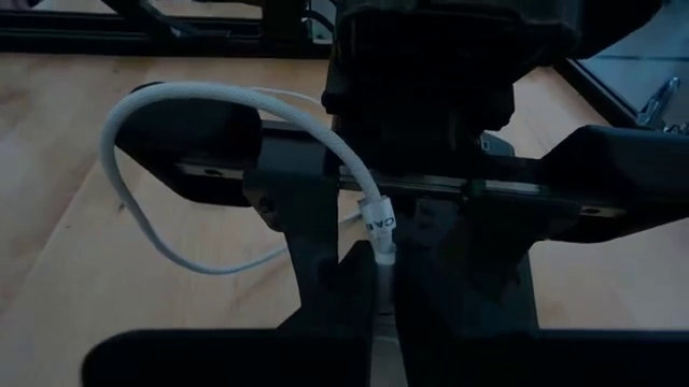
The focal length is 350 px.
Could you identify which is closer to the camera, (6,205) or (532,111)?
(6,205)

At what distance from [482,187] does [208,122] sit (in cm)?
8.4

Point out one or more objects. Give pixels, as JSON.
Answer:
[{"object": "white cable", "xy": [213, 91]}]

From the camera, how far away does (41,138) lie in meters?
0.303

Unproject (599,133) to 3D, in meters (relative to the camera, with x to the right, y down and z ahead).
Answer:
(0.073, -0.018, 0.100)

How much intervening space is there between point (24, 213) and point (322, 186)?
269 millimetres

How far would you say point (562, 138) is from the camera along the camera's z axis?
365 millimetres

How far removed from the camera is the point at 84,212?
252 millimetres

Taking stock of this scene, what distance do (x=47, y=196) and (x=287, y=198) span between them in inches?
10.25

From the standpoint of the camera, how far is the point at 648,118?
0.365 meters

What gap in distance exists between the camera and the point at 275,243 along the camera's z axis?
0.247m

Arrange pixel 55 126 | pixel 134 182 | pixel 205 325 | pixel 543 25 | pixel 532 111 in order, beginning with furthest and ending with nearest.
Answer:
pixel 532 111 → pixel 55 126 → pixel 134 182 → pixel 205 325 → pixel 543 25

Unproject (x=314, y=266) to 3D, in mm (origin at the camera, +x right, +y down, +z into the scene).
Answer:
(-10, 22, 109)

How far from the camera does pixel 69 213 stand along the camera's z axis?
25.0 centimetres

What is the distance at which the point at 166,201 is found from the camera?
26.5 cm

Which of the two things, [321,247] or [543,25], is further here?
[321,247]

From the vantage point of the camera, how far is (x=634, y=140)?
0.098m

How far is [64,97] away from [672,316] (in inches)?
21.41
